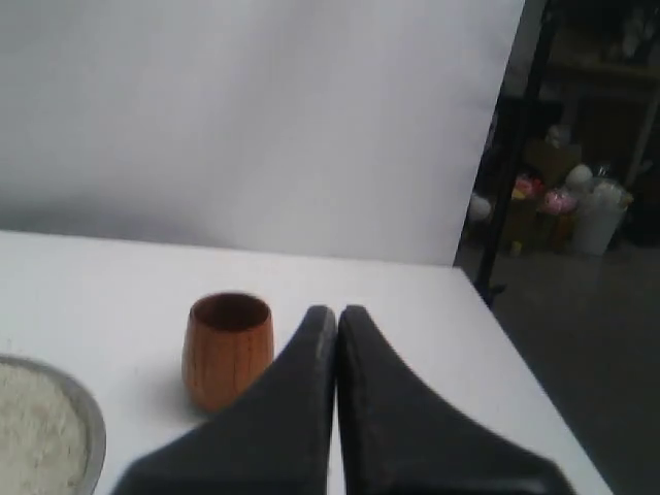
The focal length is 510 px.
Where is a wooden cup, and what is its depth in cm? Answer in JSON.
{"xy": [228, 348], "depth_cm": 39.3}
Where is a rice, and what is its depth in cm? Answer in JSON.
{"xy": [42, 430], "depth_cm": 35.2}
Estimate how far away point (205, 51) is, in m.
0.647
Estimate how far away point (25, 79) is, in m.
0.651
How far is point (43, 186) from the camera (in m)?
0.708
